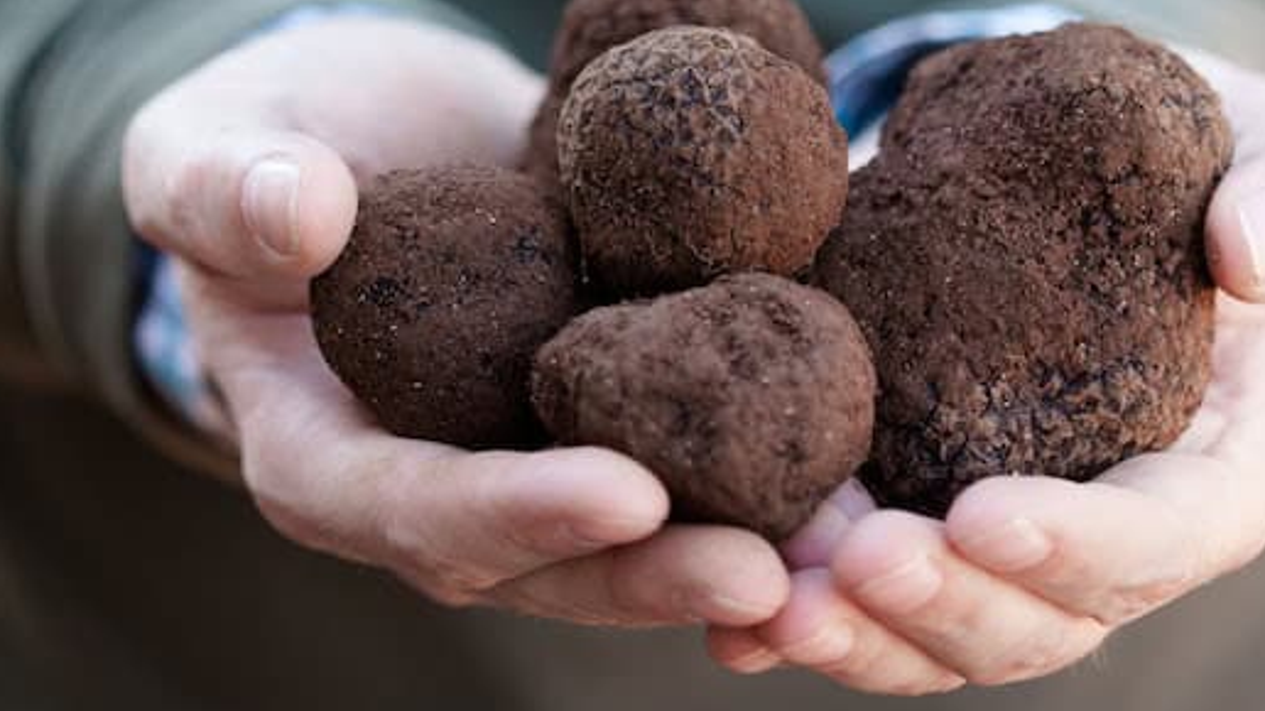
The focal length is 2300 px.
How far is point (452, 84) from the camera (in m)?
0.473
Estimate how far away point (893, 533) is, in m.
0.344
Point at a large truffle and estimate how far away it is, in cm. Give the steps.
Pixel: (1030, 261)
Endpoints: (942, 511), (1104, 30)
Apparent span = sqrt((1104 - 942)**2 + (511 - 30)**2) = 508 px
Physical span ~ 9.0 cm
Distance = focal length * physical span / apparent span = 2300 * 9.0 / 508 = 40.7 cm
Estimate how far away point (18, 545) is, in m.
0.567
